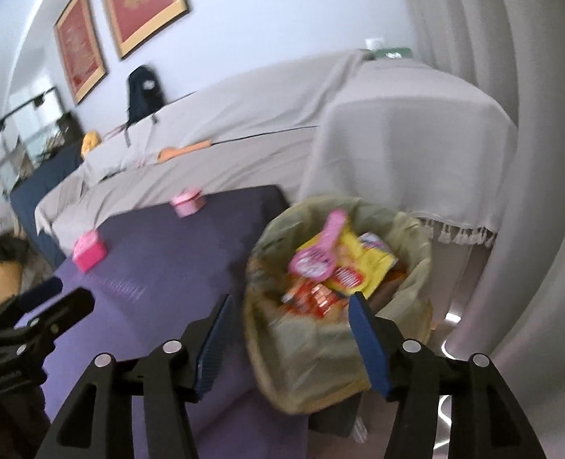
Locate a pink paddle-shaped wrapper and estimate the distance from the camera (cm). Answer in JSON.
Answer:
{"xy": [317, 261], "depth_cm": 29.0}

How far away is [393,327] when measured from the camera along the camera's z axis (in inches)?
3.35

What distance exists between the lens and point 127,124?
52.61 inches

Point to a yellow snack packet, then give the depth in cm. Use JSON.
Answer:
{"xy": [365, 263], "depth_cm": 27.3}

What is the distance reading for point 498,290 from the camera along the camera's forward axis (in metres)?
0.29

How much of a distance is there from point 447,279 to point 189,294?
484mm

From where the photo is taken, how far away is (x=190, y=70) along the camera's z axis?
1173mm

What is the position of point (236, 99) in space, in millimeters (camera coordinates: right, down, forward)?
(-206, -567, 977)

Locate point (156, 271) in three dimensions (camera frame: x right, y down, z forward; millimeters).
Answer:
(-190, 62, 339)

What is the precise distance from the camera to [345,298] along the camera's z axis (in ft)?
0.88

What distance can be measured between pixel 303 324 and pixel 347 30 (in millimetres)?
1192

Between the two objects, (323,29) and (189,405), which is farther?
(323,29)

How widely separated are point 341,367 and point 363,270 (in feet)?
0.37

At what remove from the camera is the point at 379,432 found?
16.52 inches

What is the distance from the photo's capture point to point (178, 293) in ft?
0.94

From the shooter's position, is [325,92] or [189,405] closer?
[189,405]

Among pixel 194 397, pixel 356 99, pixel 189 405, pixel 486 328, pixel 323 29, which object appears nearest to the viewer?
pixel 194 397

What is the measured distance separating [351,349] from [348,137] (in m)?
0.28

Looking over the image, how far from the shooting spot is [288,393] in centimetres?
21.1

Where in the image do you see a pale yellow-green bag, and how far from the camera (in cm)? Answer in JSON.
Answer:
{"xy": [412, 288], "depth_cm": 21.2}
